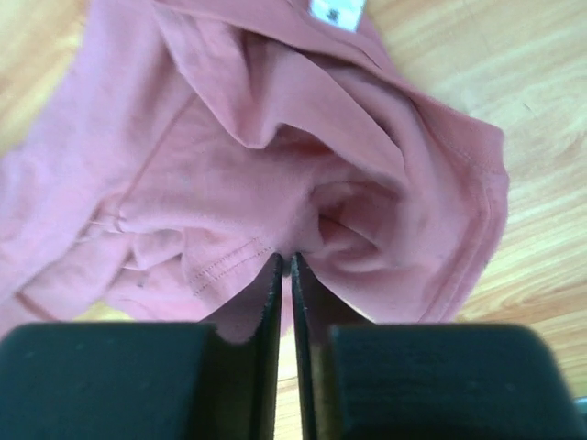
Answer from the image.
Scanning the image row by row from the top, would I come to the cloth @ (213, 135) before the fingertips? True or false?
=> True.
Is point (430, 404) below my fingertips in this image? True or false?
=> True.
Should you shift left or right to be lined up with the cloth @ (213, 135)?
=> left
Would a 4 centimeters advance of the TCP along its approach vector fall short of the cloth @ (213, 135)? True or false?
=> True.
